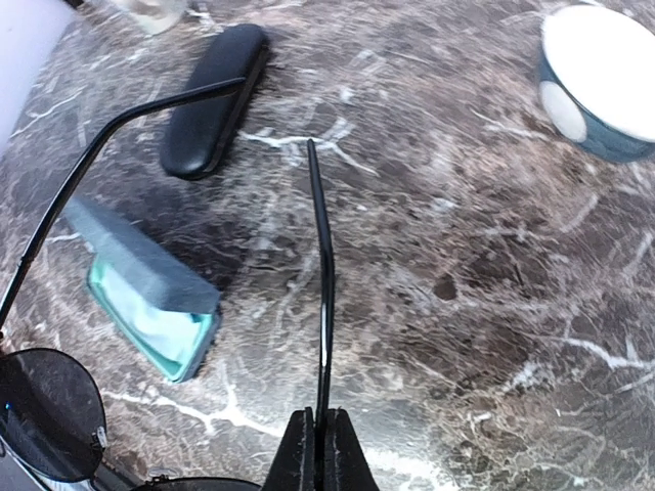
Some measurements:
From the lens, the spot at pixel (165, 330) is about 262 mm away.
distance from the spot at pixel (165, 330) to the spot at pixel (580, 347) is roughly 306 mm
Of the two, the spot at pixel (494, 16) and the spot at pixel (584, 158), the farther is the spot at pixel (494, 16).
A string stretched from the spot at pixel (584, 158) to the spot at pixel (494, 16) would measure 151 mm.
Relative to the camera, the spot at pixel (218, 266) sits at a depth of 268 mm.
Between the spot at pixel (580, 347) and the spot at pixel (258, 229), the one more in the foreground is the spot at pixel (580, 347).
